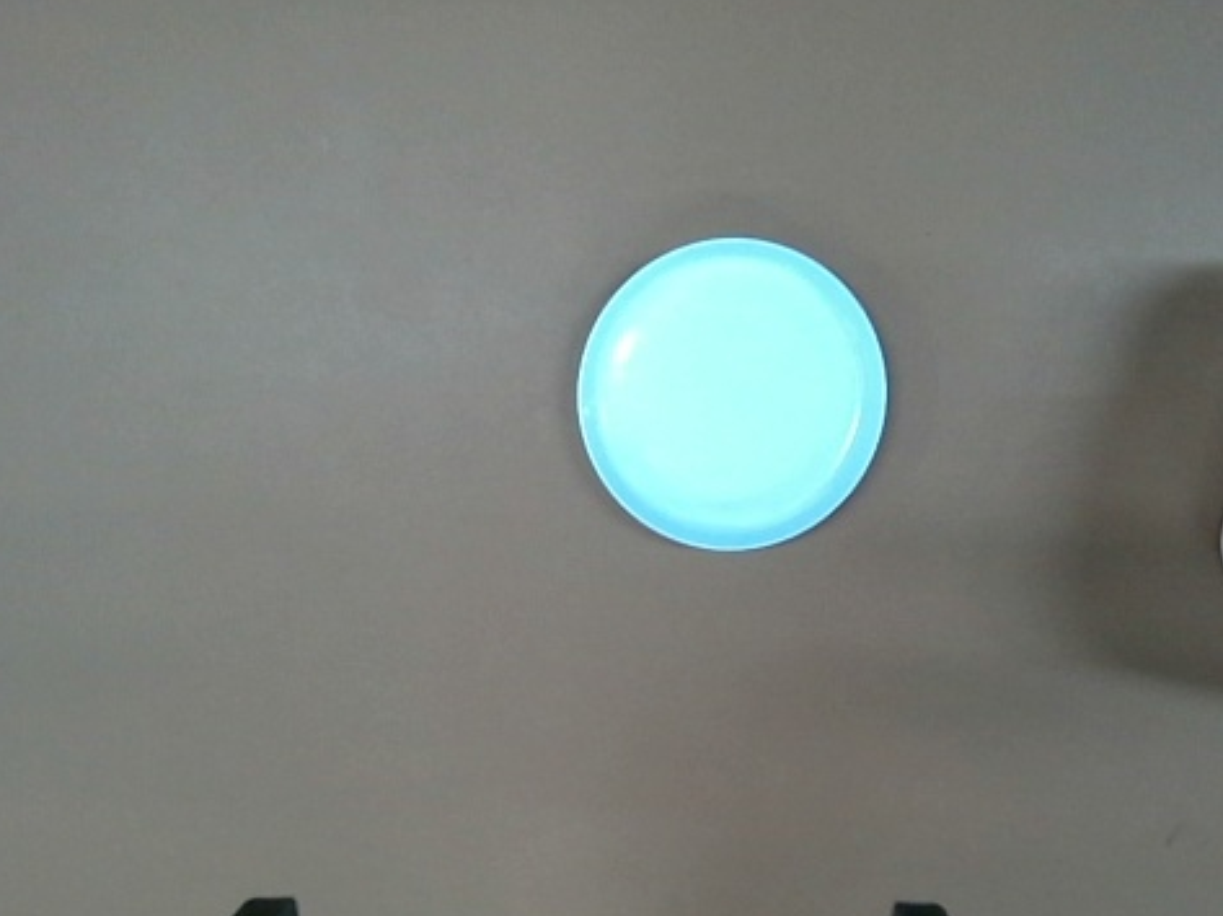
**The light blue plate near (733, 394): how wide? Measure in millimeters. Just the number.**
187

